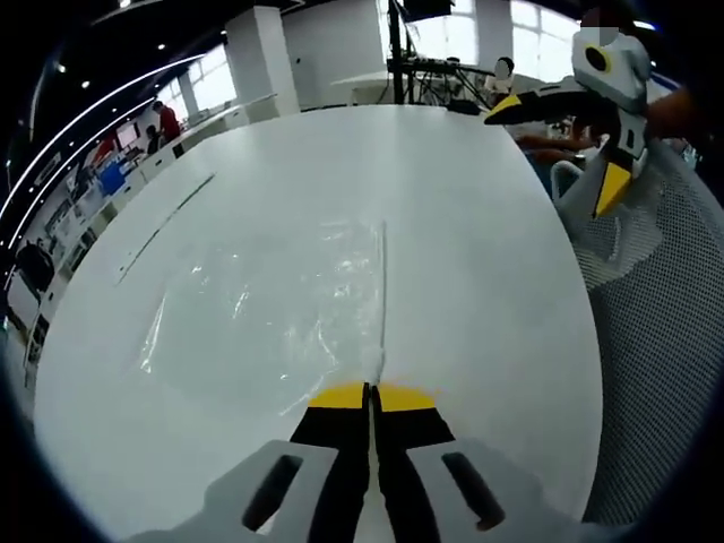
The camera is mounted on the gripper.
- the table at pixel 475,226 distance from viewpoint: 208 mm
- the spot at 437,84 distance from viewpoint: 1402 mm
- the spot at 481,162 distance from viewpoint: 296 mm
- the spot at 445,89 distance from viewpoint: 1420 mm
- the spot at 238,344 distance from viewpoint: 156 mm
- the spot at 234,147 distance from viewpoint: 534 mm
